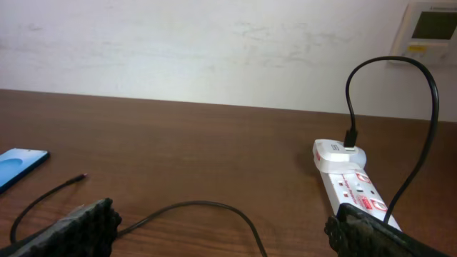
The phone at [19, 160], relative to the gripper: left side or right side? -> Left.
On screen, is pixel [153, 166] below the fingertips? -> No.
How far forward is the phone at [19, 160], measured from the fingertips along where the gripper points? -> About 24.7 cm.
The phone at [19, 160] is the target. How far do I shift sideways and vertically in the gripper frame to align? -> 34.1 cm to the left, 13.4 cm down.
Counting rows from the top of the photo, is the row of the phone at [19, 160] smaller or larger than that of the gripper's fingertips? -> Smaller.
